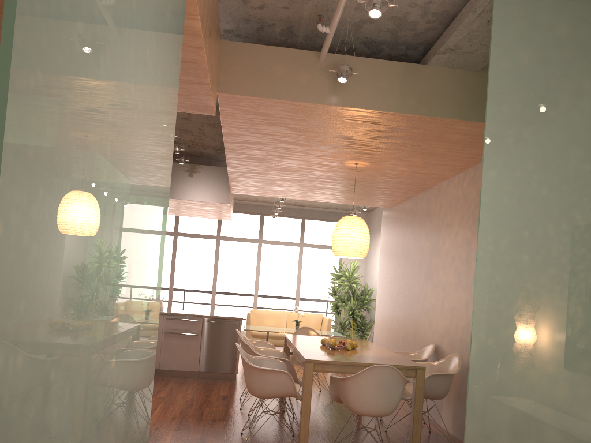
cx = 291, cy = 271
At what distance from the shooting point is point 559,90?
2927 mm

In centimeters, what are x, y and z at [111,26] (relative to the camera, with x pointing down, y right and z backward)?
(-49, -36, -101)

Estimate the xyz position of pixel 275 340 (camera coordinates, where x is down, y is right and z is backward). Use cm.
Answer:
(145, -35, -1059)

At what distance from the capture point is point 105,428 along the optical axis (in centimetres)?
123

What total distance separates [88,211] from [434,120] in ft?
11.8

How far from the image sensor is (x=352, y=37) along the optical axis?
4.03 m

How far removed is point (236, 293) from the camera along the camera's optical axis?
12.4 m

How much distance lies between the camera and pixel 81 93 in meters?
0.87

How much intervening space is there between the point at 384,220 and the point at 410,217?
1370mm

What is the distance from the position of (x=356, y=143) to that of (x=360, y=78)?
950 mm

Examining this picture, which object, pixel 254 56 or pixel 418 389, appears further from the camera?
pixel 418 389

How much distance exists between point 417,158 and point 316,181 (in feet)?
5.84

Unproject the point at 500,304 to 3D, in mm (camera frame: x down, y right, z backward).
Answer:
(191, 1174, -2863)

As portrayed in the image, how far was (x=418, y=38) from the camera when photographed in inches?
156

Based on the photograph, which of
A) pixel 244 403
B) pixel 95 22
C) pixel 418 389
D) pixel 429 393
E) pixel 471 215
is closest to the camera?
pixel 95 22

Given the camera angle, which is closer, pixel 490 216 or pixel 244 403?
pixel 490 216

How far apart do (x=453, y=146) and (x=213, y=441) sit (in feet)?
11.2

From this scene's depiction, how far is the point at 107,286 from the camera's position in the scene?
3.73 feet

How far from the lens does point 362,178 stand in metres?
6.26

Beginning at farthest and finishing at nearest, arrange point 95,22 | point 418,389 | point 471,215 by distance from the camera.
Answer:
point 471,215, point 418,389, point 95,22

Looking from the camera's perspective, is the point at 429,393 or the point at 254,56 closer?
the point at 254,56

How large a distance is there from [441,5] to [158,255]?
2875 millimetres

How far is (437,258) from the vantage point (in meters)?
6.07
